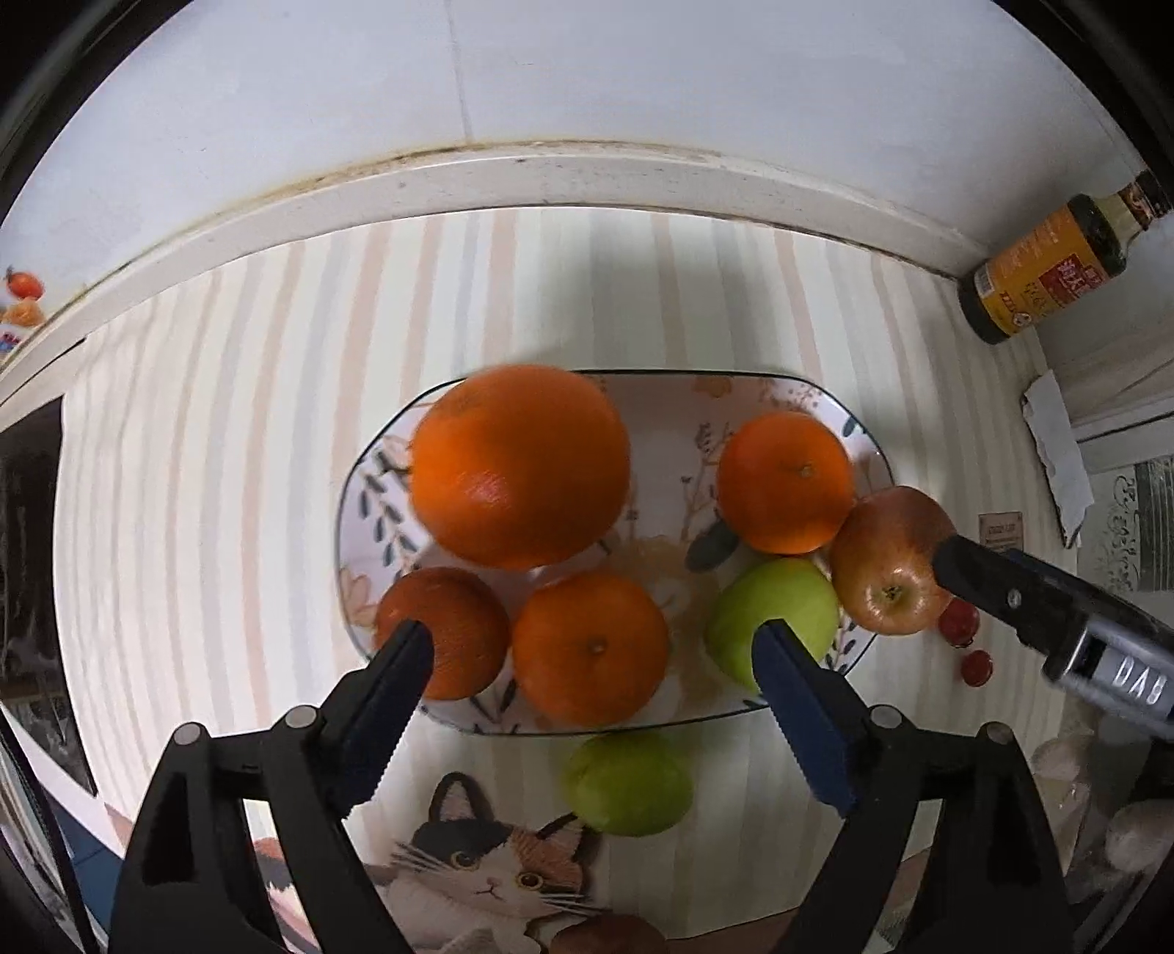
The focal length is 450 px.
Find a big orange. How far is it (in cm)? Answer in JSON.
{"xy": [519, 467], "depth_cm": 13.5}
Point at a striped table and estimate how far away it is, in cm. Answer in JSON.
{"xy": [221, 456], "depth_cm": 20.0}
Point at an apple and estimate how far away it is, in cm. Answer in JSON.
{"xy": [885, 558], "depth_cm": 14.5}
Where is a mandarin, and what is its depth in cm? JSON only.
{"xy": [591, 648], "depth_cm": 15.0}
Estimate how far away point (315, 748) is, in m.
0.06
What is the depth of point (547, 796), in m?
0.19
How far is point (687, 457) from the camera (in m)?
0.21
